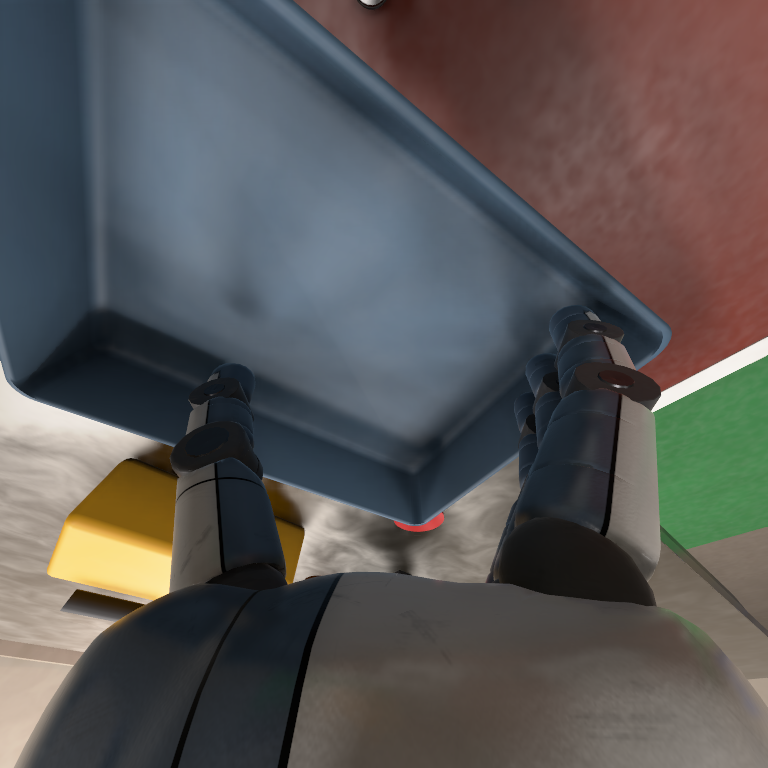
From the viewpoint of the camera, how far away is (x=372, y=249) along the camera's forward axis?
132 millimetres

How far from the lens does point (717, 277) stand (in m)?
0.93

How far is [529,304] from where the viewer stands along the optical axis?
14.6cm

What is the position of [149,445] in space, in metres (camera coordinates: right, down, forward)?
(-0.194, 0.051, 0.227)

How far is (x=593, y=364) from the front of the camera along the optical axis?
7.4 centimetres

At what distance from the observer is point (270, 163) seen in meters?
0.11

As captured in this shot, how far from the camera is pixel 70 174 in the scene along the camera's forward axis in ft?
0.36

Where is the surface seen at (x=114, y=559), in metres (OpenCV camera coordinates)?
(-0.213, 0.139, 0.217)

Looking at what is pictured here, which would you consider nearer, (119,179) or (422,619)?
(422,619)

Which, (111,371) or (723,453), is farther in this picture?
(723,453)

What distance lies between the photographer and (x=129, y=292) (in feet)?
0.48

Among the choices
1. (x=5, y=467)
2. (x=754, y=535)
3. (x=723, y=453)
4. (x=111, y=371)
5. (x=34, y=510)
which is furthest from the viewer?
(x=754, y=535)

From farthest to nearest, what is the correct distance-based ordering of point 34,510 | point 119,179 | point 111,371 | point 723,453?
point 723,453, point 34,510, point 111,371, point 119,179

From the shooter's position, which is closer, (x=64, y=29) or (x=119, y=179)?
(x=64, y=29)

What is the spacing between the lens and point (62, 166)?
0.11 meters

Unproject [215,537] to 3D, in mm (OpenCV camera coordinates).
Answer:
(-38, 34, 62)

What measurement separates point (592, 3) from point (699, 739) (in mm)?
1132

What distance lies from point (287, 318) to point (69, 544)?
242 mm

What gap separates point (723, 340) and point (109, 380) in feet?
5.72

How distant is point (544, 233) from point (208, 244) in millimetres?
144

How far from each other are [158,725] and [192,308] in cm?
16.9

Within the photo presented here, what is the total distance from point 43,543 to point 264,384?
42.4 cm

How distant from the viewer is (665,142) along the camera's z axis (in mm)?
736
